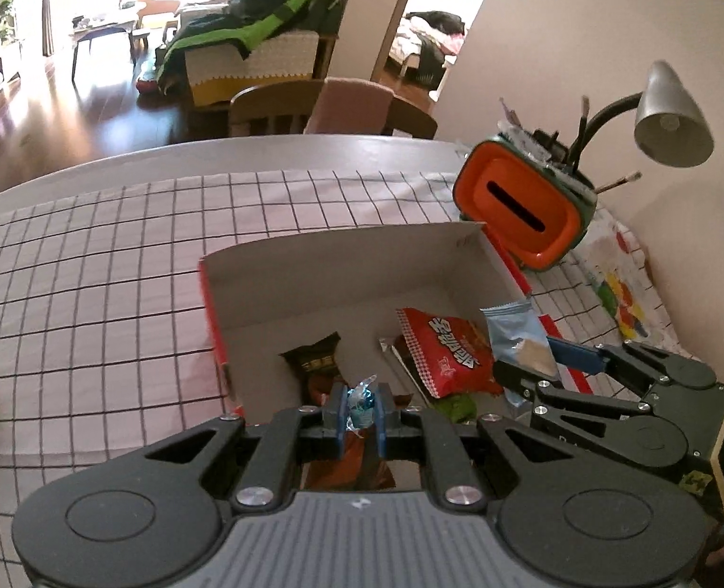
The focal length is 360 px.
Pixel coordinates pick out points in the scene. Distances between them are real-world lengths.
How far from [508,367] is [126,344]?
0.335m

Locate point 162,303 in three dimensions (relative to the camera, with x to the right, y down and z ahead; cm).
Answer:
(-20.5, 0.9, 32.5)

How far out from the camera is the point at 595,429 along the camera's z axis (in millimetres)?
135

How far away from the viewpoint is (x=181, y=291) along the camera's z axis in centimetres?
34.0

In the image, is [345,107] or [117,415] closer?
[117,415]

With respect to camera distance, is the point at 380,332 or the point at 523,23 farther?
the point at 523,23

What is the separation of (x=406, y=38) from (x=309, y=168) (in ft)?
10.683

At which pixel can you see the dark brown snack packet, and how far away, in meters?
(316,363), 0.297 meters

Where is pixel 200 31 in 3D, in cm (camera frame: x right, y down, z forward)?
(-76.5, -126.9, 122.6)

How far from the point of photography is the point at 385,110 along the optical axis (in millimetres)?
709

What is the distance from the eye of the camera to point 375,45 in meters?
1.792

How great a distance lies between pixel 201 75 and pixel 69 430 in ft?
5.942

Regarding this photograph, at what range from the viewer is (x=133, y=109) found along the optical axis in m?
1.828

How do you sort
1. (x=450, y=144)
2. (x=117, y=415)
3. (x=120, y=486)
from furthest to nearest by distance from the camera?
1. (x=450, y=144)
2. (x=117, y=415)
3. (x=120, y=486)

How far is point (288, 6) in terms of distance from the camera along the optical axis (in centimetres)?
134.0

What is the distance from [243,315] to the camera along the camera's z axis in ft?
1.039

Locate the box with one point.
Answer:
(345, 275)

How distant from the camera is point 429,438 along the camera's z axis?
0.271 feet

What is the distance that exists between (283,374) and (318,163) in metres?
0.342

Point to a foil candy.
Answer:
(362,402)
